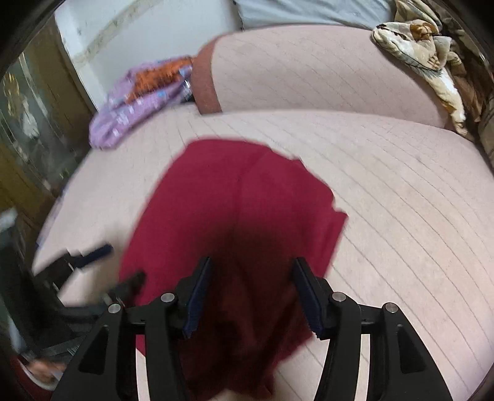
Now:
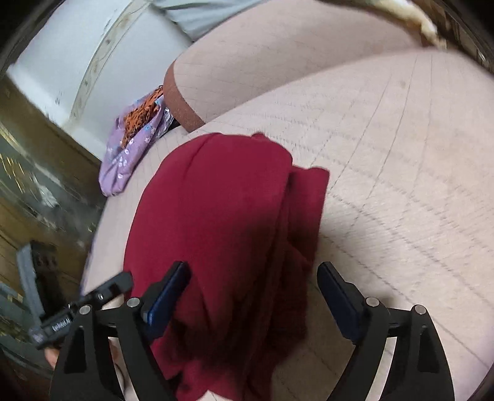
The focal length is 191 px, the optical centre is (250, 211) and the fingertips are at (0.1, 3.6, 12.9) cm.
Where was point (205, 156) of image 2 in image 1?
[260, 170]
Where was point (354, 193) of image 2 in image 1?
[361, 240]
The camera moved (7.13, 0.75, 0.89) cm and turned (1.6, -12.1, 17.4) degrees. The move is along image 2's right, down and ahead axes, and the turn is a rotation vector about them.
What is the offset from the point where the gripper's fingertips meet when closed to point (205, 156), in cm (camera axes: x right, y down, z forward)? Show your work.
In image 1: (260, 170)
Lens distortion: small
Without the rotation = (260, 170) rotated by (-1.6, 12.1, -17.4) degrees = (288, 167)
Parallax in x = 288 − 205 = 83 px
Pixels from centre = 288 − 250 = 38 px
Depth = (focal length × move right − pixels from centre × move ahead) ÷ parallax = (191 × 7.13 − 38 × 0.89) ÷ 83 = (1361.83 − 33.82) ÷ 83 = 1328.01 ÷ 83 = 16.0 cm
Right of the camera ≈ -4.0 cm
Down from the camera ≈ -4.8 cm
From the fingertips = (right, down, depth) − fingertips = (-4.0, -4.8, 16.0) − (0.1, 3.6, 12.9) = (-4.1, -8.4, 3.1) cm
If I closed now, would that point be between the fingertips? no
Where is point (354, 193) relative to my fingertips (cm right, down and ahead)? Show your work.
In image 1: (361, 240)
Lens distortion: too large to triangulate
Estimated depth ≈ 13.7 cm
Right of the camera ≈ 8.4 cm
Down from the camera ≈ -1.4 cm
From the fingertips = (right, down, depth) − fingertips = (8.4, -1.4, 13.7) − (0.1, 3.6, 12.9) = (8.3, -5.0, 0.8) cm
If I closed now, would that point be between the fingertips? no
